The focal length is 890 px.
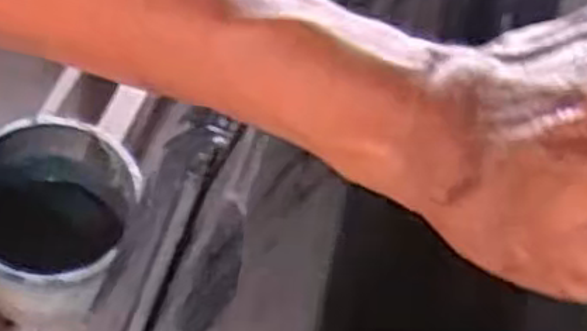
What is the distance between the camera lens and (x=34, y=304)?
1221 millimetres

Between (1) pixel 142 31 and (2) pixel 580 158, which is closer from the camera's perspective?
(2) pixel 580 158

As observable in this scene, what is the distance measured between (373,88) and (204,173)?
555 mm

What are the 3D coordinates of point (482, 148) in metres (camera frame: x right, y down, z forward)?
(0.054, -0.005, 0.262)

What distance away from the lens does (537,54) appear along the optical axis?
275 mm

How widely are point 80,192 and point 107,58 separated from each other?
107.0 cm

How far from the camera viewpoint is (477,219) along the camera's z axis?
264 mm

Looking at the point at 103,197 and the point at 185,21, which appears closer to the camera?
the point at 185,21

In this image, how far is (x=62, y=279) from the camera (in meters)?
1.143

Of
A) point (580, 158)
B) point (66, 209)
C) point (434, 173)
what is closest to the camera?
point (580, 158)

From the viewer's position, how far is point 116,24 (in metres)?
0.280

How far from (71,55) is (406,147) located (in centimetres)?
11.5

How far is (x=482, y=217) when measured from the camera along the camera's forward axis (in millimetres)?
263

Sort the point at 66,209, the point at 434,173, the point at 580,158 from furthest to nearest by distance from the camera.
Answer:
the point at 66,209 → the point at 434,173 → the point at 580,158

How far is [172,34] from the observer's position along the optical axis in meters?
0.278

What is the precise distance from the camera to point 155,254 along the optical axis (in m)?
0.816

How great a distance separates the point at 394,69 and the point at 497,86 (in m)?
0.031

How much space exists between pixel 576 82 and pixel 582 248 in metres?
0.046

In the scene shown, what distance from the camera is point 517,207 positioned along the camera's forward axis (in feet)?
0.829

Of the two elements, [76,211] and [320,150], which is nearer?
[320,150]

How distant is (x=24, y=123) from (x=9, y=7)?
3.345ft

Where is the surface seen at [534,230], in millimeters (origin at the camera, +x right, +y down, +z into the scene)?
(66, 18, 252)

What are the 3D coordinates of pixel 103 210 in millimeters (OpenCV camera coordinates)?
(-287, 68, 1339)
